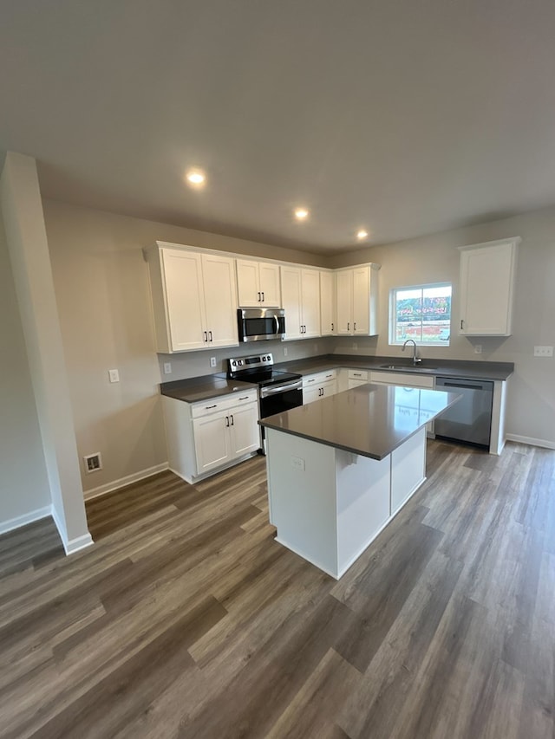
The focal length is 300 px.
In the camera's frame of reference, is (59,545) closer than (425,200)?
Yes

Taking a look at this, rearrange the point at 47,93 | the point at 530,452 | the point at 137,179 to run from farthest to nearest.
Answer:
1. the point at 530,452
2. the point at 137,179
3. the point at 47,93

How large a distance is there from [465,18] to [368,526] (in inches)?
107

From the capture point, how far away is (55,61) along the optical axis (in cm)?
130

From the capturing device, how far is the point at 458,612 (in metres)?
1.68

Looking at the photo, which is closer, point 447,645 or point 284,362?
point 447,645

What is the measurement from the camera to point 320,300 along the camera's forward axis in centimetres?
486

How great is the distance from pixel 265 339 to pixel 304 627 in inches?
118

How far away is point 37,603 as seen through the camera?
187 centimetres

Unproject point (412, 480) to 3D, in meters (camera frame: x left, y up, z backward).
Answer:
(-1.25, -1.03, -2.76)

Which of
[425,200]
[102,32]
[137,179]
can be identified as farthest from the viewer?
[425,200]

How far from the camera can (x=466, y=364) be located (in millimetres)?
4082

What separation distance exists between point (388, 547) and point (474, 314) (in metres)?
3.02

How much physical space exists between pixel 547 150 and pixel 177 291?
3.23 meters

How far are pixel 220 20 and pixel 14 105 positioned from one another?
3.87ft

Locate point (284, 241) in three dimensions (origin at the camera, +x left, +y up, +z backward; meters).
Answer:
(-0.09, 1.86, -4.31)

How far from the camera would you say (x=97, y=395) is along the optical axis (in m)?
2.98

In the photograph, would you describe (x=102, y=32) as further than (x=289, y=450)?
No

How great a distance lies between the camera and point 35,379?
7.93ft

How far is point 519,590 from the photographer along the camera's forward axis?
180 cm

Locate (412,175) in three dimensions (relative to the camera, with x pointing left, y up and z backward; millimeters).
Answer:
(-1104, 1590, -2439)

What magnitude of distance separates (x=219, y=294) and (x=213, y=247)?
0.79 m

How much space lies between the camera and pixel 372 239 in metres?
4.35
